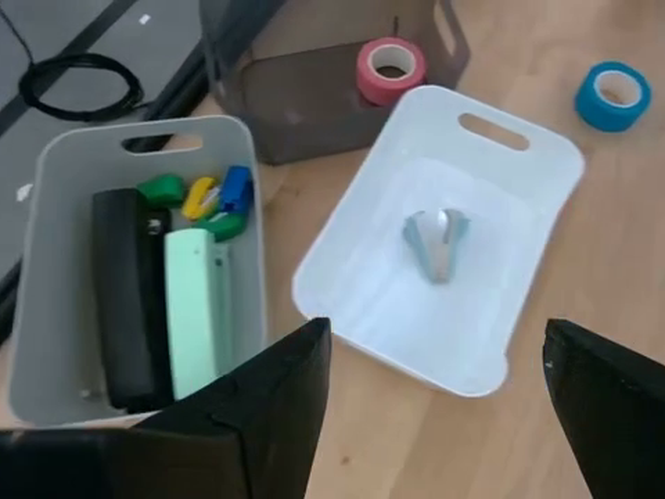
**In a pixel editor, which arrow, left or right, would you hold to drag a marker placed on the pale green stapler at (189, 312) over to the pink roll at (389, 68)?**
right

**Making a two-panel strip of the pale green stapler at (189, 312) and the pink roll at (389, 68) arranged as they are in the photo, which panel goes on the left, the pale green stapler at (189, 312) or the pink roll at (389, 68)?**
the pale green stapler

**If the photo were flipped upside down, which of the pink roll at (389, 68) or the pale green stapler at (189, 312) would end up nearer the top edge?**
the pale green stapler

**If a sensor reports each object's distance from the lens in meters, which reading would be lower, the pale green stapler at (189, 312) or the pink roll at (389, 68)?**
the pale green stapler

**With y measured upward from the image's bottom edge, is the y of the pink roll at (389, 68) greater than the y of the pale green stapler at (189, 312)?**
yes

